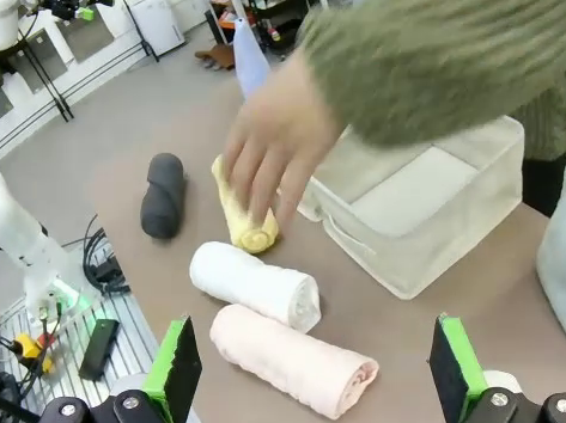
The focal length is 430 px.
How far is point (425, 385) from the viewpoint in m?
0.505

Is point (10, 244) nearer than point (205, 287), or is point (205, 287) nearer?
point (205, 287)

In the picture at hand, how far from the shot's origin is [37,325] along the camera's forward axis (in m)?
0.980

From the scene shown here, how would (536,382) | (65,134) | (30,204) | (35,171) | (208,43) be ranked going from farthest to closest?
(208,43), (65,134), (35,171), (30,204), (536,382)

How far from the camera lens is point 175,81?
355.4 cm

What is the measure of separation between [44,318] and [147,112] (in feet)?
8.719

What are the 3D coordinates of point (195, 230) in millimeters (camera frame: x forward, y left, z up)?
(839, 171, -36)

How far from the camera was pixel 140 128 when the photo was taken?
10.357 feet

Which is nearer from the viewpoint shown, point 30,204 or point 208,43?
point 30,204

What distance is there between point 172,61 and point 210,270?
3711 mm

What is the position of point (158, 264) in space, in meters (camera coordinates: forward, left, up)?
(0.807, 0.239, -0.102)

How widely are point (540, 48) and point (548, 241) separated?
1.000 ft

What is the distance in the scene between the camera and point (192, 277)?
0.685 meters

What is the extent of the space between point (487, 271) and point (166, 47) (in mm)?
4235

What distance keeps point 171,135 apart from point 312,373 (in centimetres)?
81.2

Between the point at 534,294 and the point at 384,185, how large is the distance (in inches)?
12.81

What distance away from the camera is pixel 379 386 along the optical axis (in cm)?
52.5

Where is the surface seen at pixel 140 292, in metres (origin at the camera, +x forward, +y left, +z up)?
(0.773, 0.266, -0.150)

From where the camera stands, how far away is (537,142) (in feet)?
2.112

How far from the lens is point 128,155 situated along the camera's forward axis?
44.22 inches

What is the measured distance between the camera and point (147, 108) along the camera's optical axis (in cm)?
336.8

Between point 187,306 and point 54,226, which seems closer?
point 187,306

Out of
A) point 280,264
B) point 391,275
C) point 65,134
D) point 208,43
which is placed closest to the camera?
point 391,275
